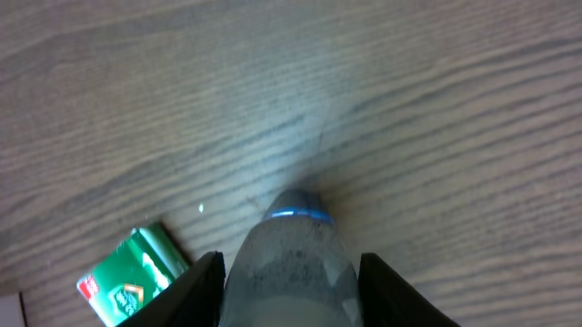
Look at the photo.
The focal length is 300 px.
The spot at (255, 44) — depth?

That's 193mm.

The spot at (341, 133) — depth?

That's 190mm.

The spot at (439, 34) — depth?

That's 186mm.

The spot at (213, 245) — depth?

That's 194mm.

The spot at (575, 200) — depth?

That's 181mm.

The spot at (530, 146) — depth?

That's 183mm.

